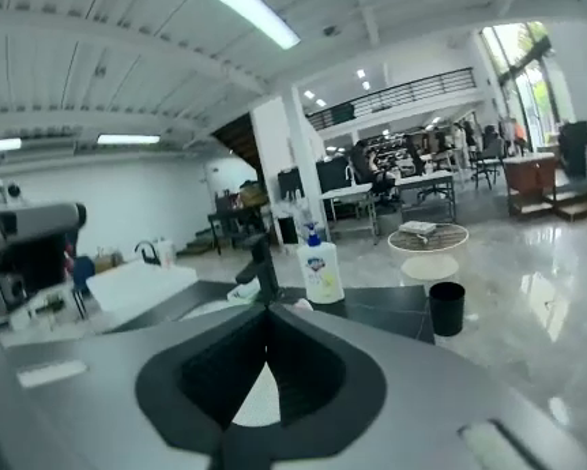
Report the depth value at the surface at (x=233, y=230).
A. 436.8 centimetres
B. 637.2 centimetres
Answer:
A. 436.8 centimetres
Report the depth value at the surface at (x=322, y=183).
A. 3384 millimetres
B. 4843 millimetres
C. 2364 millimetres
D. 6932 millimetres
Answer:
A. 3384 millimetres
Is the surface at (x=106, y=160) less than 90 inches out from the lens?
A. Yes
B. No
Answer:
B. No
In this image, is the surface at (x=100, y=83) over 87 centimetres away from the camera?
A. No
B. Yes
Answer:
B. Yes
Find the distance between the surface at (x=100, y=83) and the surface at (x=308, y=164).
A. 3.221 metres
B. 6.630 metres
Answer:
A. 3.221 metres
